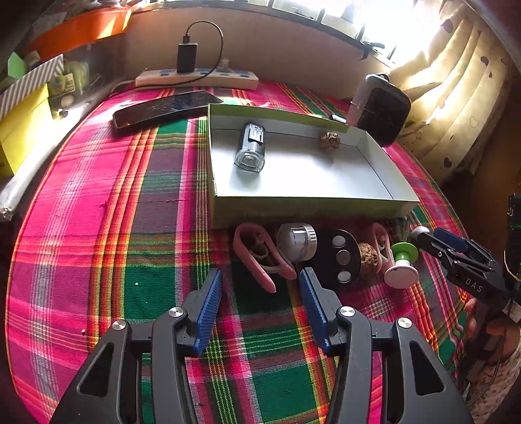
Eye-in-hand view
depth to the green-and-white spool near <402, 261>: 14.4 centimeters
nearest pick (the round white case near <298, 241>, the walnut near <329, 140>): the round white case
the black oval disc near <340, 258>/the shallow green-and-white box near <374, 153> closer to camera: the black oval disc
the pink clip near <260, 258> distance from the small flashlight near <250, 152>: 9.8 centimeters
